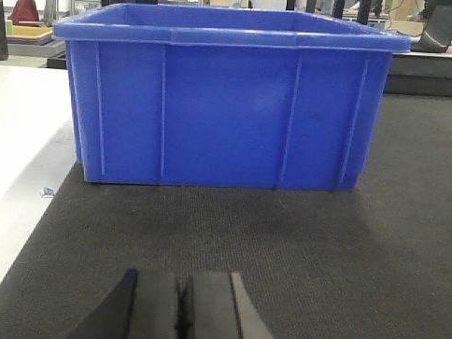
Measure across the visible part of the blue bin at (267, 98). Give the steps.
True span ≈ 32.0 cm
Opposite edges: (71, 91), (379, 102)
Span in pixels = sqrt((379 - 71)^2 + (102 - 91)^2) = 308 px
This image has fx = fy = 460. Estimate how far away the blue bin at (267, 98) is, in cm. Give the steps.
Distance = focal length * true span / span in pixels = 460 * 32.0 / 308 = 47.8 cm
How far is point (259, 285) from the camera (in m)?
0.357
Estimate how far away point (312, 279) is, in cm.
36.8
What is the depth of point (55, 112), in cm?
86.4
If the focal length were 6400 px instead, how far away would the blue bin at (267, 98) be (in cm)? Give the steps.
Distance = focal length * true span / span in pixels = 6400 * 32.0 / 308 = 664.9 cm
